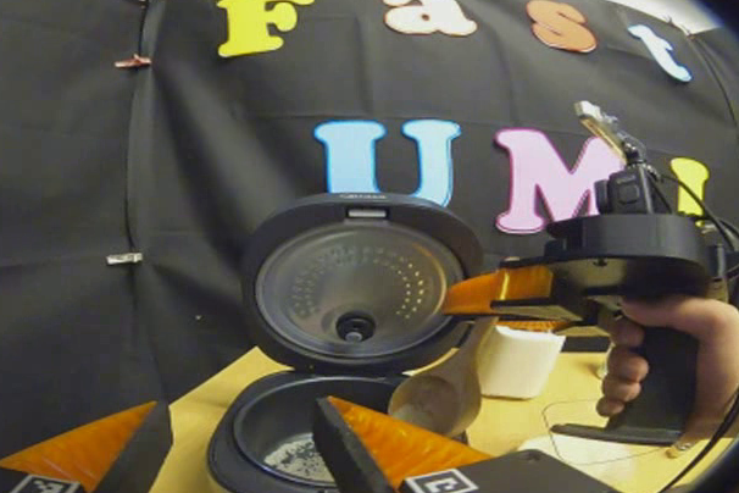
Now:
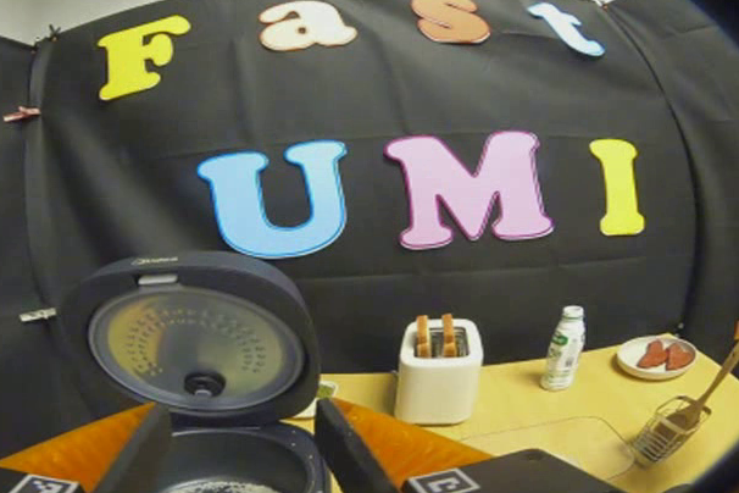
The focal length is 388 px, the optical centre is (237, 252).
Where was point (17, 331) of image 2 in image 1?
[99, 274]
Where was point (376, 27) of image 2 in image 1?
[494, 24]
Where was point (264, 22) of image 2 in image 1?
[388, 5]
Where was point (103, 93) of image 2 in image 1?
[222, 50]
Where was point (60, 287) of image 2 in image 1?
[151, 232]
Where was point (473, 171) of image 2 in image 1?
[570, 168]
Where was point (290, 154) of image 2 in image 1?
[407, 128]
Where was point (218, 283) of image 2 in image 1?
[422, 224]
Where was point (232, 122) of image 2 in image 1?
[353, 92]
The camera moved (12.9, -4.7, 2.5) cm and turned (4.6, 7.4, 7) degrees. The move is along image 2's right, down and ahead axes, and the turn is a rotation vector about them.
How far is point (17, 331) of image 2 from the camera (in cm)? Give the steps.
Same point in image 1: (99, 274)
Lens distortion: too large to triangulate
Depth ≈ 96.9 cm
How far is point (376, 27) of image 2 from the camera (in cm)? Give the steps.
Same point in image 1: (494, 24)
Lens distortion: too large to triangulate
Depth ≈ 70.4 cm
